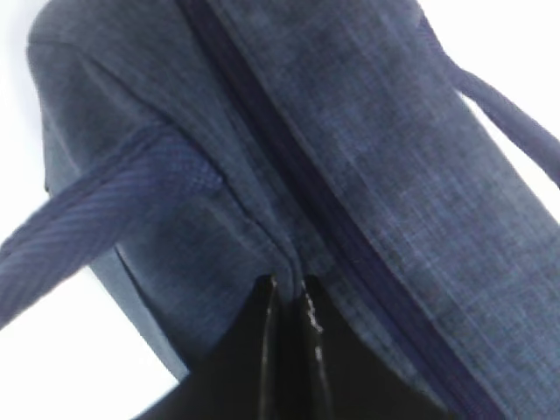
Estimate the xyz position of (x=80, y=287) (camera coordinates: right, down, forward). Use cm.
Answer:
(-12.2, 5.6, 26.7)

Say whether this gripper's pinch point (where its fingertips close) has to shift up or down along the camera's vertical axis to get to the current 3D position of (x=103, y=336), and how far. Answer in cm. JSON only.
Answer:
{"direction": "down", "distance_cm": 5.5}

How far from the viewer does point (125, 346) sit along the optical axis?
10.54 inches

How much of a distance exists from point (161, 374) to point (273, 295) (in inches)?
7.88

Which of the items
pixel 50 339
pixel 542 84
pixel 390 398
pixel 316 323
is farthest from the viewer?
pixel 542 84

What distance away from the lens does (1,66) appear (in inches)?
10.80

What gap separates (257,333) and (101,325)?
0.703 feet

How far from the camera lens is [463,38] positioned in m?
0.351

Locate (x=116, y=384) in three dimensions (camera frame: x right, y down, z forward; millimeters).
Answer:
(-99, 115, 264)

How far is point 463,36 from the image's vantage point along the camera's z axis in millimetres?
352

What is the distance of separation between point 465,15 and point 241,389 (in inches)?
14.68

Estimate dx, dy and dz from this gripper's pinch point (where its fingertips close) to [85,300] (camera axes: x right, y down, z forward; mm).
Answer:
(-122, 33, 146)

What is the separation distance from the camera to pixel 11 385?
0.251m

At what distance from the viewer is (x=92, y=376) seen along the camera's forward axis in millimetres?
261

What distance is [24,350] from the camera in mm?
255

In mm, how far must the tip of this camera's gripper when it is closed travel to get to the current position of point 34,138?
229

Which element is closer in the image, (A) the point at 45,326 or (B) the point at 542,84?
(A) the point at 45,326

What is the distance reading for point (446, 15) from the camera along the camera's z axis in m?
0.352

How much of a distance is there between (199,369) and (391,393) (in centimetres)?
3.2

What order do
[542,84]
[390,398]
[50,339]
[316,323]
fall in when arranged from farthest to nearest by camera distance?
1. [542,84]
2. [50,339]
3. [316,323]
4. [390,398]

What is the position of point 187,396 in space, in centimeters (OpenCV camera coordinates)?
(-1.4, 3.1, 6.6)

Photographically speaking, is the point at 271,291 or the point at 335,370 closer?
the point at 335,370

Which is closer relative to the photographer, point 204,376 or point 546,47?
point 204,376

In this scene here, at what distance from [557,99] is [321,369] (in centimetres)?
39.3

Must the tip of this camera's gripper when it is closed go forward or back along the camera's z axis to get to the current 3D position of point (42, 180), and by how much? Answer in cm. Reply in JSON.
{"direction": "forward", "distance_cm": 15.0}

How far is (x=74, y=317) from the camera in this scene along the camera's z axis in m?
0.264

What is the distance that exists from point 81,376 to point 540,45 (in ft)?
1.402
